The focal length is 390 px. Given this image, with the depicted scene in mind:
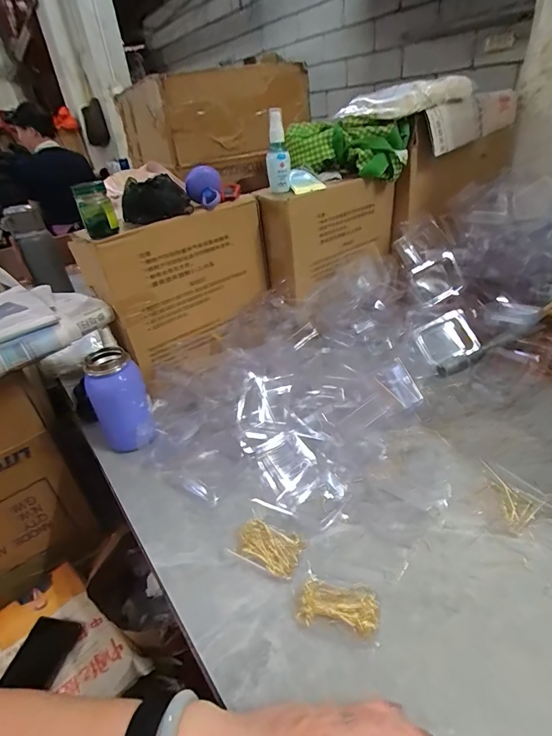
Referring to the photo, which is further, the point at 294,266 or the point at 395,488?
the point at 294,266

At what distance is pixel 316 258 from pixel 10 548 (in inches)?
29.79

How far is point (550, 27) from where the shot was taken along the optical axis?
771 millimetres

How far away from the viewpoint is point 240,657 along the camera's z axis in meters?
0.340

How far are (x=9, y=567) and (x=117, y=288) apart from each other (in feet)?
1.790

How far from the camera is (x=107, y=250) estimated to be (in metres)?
0.553

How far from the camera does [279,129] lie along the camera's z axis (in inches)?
24.55

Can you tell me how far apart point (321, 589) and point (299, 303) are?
1.519ft

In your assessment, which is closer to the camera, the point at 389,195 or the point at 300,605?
the point at 300,605

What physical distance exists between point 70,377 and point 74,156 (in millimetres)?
2224

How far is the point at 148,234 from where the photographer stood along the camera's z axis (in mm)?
564

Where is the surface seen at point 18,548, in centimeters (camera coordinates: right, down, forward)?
(-46.5, 32.7, 71.1)

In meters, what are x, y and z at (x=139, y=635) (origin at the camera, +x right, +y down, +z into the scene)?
(-0.215, 0.420, 0.618)

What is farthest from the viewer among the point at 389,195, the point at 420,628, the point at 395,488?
the point at 389,195

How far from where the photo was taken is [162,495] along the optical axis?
1.636ft

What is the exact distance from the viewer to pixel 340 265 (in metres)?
0.770

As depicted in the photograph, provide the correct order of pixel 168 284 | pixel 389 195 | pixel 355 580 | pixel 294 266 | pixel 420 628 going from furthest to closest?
pixel 389 195 > pixel 294 266 > pixel 168 284 > pixel 355 580 > pixel 420 628

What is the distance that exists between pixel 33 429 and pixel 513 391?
29.88 inches

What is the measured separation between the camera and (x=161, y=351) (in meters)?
0.660

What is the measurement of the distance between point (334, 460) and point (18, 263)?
92.9cm

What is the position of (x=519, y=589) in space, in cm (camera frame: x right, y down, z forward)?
(22.5, 20.4, 36.3)

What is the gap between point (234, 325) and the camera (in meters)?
0.729

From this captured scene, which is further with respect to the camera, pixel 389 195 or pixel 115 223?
pixel 389 195
